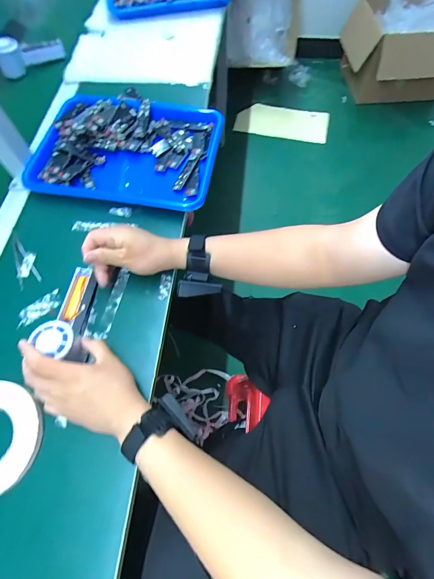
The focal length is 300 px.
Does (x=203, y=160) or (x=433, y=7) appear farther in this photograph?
(x=433, y=7)

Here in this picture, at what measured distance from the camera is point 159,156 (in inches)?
22.74

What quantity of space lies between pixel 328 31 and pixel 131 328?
2084 mm

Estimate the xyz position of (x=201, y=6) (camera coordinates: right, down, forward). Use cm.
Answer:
(-3.9, -72.7, 77.9)

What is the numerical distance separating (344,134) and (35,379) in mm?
1779

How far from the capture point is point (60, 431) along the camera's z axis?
1.290ft

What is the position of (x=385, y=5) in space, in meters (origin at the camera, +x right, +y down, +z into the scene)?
(0.829, -1.396, 1.493)

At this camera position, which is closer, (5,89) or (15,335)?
(15,335)

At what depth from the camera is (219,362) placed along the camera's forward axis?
3.963 ft

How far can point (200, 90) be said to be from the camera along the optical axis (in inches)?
27.19

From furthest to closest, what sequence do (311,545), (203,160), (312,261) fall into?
(203,160) > (312,261) > (311,545)

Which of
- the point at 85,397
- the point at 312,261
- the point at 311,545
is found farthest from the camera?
the point at 312,261

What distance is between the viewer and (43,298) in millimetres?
472

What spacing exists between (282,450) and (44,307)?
406 millimetres

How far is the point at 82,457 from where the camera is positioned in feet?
1.28

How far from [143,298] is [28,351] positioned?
16.7 cm

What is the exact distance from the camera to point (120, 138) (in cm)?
58.1

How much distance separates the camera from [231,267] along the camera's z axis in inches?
17.67

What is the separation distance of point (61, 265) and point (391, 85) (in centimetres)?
175.8

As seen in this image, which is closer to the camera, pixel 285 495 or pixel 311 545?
pixel 311 545

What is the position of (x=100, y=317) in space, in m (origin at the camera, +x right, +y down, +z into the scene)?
(-0.175, 0.042, 0.456)

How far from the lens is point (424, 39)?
1.34m

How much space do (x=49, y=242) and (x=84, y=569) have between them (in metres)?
0.45
